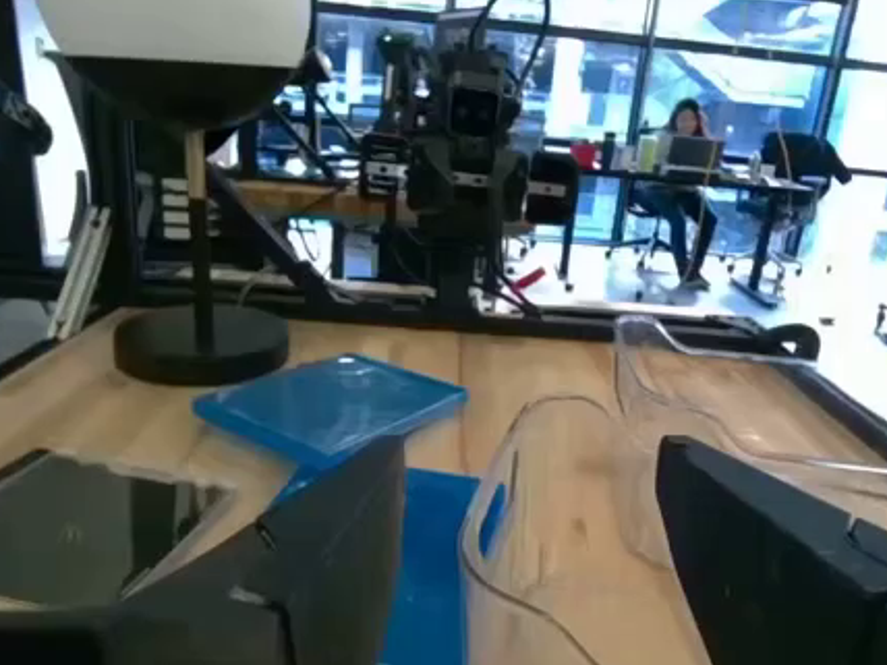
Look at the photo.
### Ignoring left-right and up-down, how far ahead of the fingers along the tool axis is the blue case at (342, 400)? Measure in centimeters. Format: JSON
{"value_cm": 37.6}

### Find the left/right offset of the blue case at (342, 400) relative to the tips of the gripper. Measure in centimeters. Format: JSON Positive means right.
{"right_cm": -12.0}

